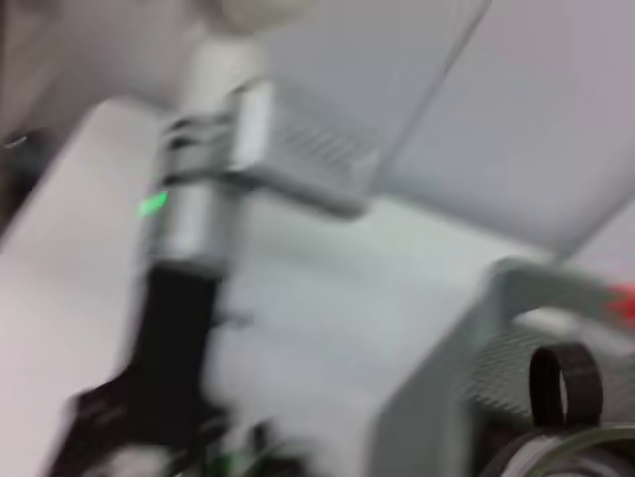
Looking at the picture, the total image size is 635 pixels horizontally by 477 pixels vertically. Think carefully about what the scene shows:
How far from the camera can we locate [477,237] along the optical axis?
26.74 inches

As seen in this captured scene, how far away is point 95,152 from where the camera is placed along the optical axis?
57.7cm

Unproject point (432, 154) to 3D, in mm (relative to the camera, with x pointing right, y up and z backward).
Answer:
(127, 102, -703)

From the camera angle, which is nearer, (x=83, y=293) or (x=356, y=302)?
(x=83, y=293)

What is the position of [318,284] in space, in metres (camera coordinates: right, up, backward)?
(-0.004, -0.040, -0.568)

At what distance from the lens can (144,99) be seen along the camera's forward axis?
642mm

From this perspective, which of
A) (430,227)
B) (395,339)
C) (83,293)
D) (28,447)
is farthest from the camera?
(430,227)

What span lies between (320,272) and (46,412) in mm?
261

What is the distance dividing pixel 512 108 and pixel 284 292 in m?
0.318

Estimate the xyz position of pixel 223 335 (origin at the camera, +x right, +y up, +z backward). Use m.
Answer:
(-0.084, -0.078, -0.504)

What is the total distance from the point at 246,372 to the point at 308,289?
105mm

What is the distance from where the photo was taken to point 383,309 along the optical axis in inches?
22.62

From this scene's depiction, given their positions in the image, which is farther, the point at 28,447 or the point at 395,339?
the point at 395,339

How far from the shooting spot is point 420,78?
2.076 feet

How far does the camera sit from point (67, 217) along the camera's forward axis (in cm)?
52.4

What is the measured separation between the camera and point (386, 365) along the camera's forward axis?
0.539 meters

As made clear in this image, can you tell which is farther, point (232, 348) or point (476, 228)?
point (476, 228)

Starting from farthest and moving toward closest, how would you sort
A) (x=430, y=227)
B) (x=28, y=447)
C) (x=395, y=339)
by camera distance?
(x=430, y=227) > (x=395, y=339) > (x=28, y=447)

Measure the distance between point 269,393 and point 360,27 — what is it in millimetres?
363

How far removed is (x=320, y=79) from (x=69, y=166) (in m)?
0.270

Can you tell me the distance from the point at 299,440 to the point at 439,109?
0.381m

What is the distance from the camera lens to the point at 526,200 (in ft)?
2.420

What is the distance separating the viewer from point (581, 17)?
56.4 centimetres
